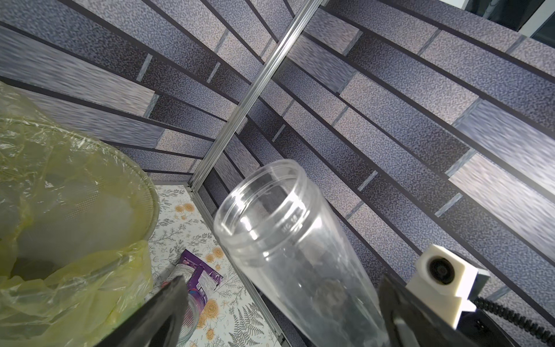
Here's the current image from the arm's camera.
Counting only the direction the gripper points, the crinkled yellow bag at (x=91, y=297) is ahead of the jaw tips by 57 mm.
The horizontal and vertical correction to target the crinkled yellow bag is 187 mm to the left and 101 mm down.
